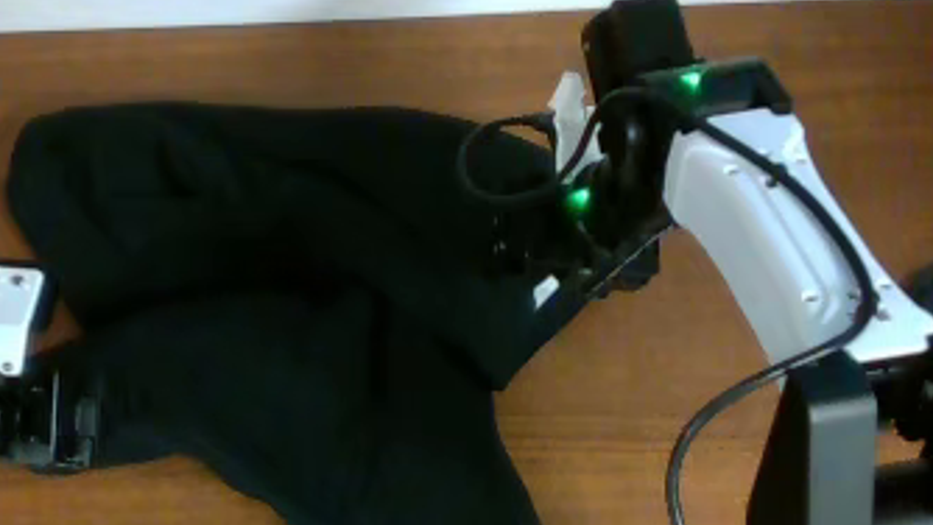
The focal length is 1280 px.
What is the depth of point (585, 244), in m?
0.831
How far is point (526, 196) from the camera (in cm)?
83.9
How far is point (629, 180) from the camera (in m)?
0.726
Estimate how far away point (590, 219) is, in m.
0.811
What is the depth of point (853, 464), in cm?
53.6
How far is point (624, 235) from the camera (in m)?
0.805
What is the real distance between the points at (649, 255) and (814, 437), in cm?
35.2
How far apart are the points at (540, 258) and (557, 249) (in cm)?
1.5
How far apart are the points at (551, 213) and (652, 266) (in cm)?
8.0
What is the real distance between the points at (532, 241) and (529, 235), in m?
0.004
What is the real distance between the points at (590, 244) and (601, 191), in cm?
4.4
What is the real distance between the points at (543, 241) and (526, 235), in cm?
1.2
